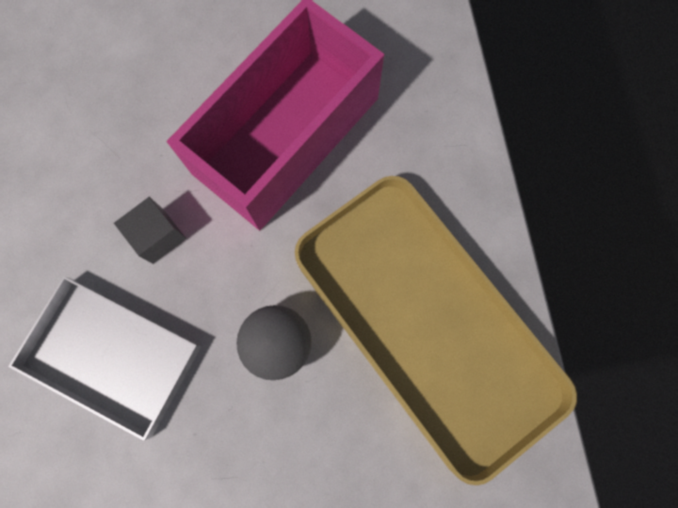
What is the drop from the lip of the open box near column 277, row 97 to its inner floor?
0.064 metres
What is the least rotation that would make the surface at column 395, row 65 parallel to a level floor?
0 degrees
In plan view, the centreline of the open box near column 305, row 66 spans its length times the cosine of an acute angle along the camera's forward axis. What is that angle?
40 degrees
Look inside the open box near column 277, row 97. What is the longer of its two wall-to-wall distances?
0.145 metres
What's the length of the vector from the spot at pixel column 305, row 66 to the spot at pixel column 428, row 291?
0.227 metres
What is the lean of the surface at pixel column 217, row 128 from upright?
0 degrees
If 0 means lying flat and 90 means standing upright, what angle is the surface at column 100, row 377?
0 degrees
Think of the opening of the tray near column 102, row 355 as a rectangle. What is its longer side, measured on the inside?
0.119 metres
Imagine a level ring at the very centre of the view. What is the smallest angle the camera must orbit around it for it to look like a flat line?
78 degrees
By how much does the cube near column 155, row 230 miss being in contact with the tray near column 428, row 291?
0.094 metres
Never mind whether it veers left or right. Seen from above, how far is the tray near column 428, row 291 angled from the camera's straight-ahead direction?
37 degrees
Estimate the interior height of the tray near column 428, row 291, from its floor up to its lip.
0.019 metres
